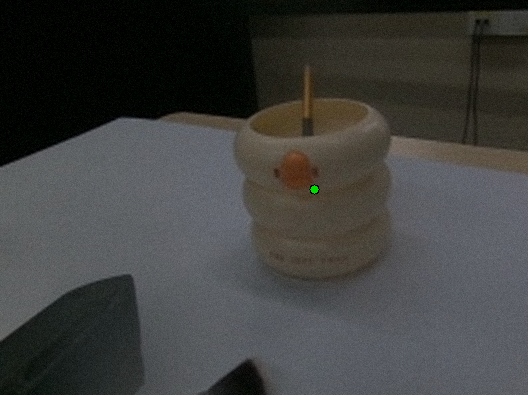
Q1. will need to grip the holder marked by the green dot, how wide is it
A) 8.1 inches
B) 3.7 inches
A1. B

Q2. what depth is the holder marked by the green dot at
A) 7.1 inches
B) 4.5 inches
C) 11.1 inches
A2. C

